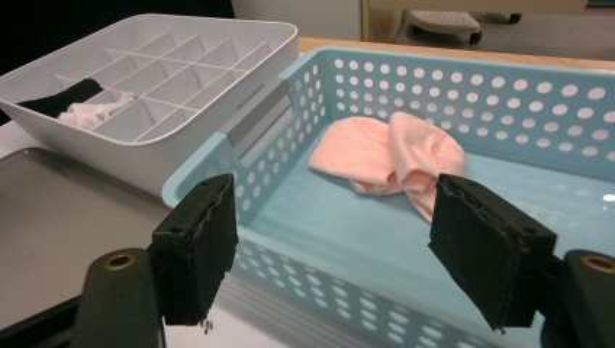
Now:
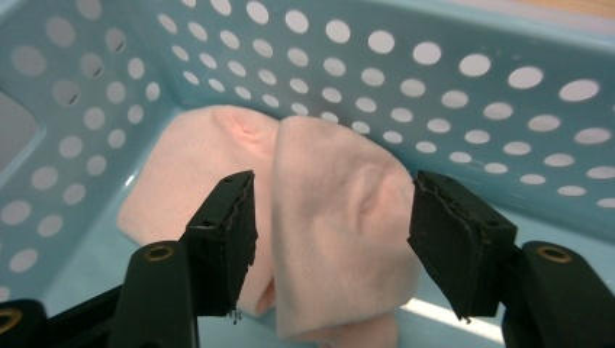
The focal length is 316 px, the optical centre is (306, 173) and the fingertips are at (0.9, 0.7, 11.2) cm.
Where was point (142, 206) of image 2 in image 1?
[321, 154]
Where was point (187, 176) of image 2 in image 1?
[344, 141]
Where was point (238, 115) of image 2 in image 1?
[365, 120]
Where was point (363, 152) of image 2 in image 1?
[431, 128]
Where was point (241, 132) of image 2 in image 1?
[367, 128]
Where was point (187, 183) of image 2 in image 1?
[345, 144]
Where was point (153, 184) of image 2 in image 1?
[326, 146]
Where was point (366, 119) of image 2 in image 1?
[432, 116]
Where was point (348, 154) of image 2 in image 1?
[424, 127]
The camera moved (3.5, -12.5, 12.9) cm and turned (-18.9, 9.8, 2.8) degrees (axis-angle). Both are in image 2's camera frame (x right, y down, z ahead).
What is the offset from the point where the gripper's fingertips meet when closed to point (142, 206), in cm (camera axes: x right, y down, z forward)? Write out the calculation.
Same point in image 1: (321, 154)
Lens distortion: small
With the camera's turn undone = (321, 154) rotated by (18.9, -9.8, -2.8) degrees = (262, 43)
Disparity in y = 43 - 206 = -163 px
Pixels from centre = 43 - 173 = -130 px
Depth = (focal length · move down - pixels from centre · move ahead) / disparity = (316 · (-12.5) - (-130) · 12.9) / (-163) = (-3950 - (-1677)) / (-163) = -2273 / (-163) = 13.9 cm
Right of the camera = (x - centre x) · depth / focal length = (142 - 306) · 13.9 / 316 = -7.2 cm
Down from the camera = (y - centre y) · depth / focal length = (206 - 173) · 13.9 / 316 = 1.5 cm
From the fingertips = (right, down, depth) - fingertips = (-7.2, 1.5, 13.9) - (0.9, 0.7, 11.2) = (-8.1, 0.8, 2.7) cm
Is that point where the fingertips would close? no
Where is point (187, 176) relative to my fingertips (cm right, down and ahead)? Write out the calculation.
Same point in image 1: (344, 141)
Lens distortion: small
With the camera's turn undone = (344, 141) rotated by (18.9, -9.8, -2.8) degrees = (286, 27)
Disparity in y = 27 - 176 = -149 px
Pixels from centre = 27 - 173 = -146 px
Depth = (focal length · move down - pixels from centre · move ahead) / disparity = (316 · (-12.5) - (-146) · 12.9) / (-149) = (-3950 - (-1883.4)) / (-149) = -2066.6 / (-149) = 13.9 cm
Right of the camera = (x - centre x) · depth / focal length = (187 - 306) · 13.9 / 316 = -5.2 cm
Down from the camera = (y - centre y) · depth / focal length = (176 - 173) · 13.9 / 316 = 0.1 cm
From the fingertips = (right, down, depth) - fingertips = (-5.2, 0.1, 13.9) - (0.9, 0.7, 11.2) = (-6.1, -0.6, 2.7) cm
Is that point where the fingertips would close? no
